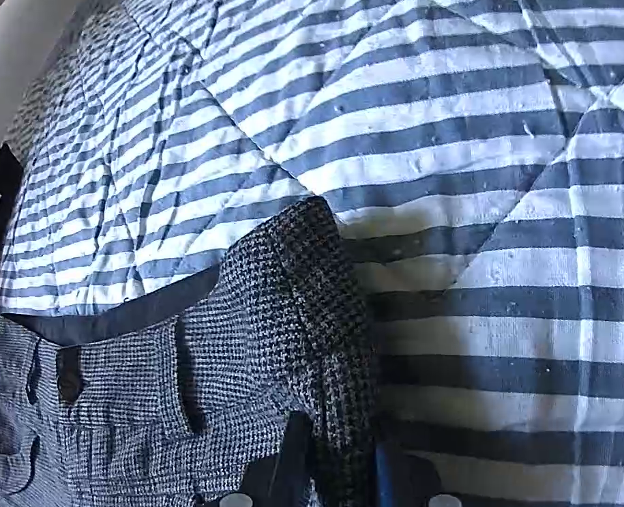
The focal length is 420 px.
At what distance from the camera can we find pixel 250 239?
133mm

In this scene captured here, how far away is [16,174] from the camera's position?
52.3 cm

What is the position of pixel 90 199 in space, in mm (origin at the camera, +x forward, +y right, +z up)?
(314, -183, 50)

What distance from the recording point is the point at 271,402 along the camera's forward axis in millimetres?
129

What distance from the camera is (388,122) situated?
0.160 metres

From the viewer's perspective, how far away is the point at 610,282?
0.334 feet

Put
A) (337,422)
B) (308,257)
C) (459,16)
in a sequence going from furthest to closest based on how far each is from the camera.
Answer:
(459,16) > (308,257) > (337,422)

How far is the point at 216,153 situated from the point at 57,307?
20.2 cm

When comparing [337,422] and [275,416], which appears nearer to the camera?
[337,422]

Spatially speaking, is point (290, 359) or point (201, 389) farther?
point (201, 389)

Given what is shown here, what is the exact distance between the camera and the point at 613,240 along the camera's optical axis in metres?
0.104

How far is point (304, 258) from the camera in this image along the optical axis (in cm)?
12.8

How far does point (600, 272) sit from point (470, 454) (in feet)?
0.224

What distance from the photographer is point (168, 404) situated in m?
0.171

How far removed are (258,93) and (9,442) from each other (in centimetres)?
36.4

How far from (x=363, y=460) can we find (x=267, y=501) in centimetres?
3.7

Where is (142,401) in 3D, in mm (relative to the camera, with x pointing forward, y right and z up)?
(181, -82, -68)

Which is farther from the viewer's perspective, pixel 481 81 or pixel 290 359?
pixel 481 81

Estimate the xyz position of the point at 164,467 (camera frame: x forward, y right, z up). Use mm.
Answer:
(163, -68, -93)

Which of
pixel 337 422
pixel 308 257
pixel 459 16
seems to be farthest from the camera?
pixel 459 16

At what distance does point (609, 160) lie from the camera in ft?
0.364

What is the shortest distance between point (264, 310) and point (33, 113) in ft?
2.435

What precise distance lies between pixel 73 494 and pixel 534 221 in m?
0.277
